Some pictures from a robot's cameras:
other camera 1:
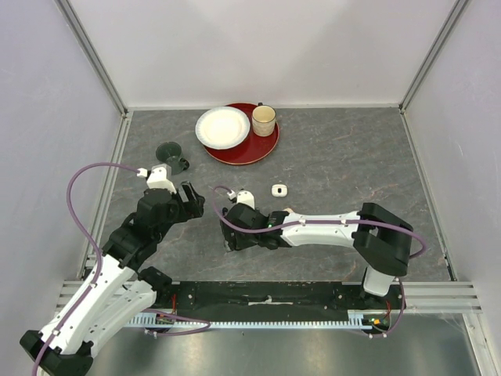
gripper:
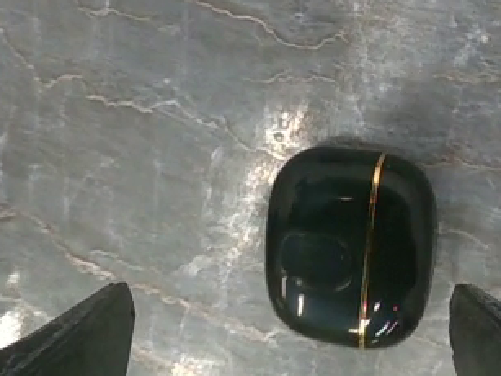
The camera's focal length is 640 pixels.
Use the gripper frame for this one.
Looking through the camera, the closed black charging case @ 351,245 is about 0.158m away.
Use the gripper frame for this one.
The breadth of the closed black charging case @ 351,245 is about 0.043m.
